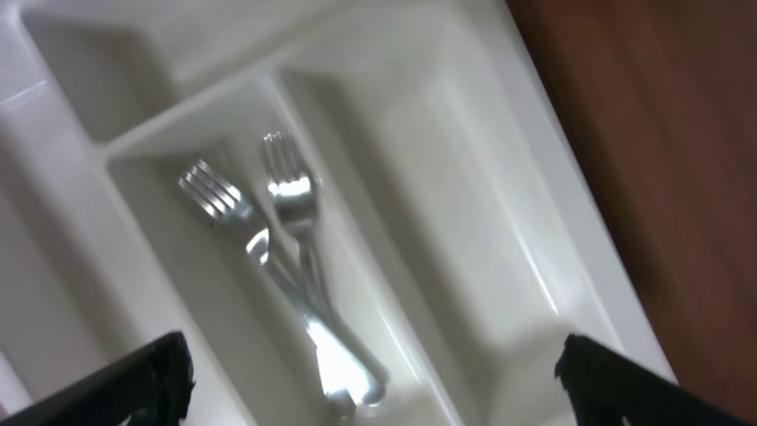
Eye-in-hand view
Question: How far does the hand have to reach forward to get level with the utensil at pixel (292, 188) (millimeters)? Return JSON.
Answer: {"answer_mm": 162}

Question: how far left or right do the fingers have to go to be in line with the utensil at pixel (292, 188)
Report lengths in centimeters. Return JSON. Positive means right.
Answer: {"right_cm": -5.5}

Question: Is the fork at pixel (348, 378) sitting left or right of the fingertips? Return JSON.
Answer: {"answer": "left"}

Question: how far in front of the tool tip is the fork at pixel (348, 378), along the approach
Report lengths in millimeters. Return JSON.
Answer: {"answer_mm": 118}

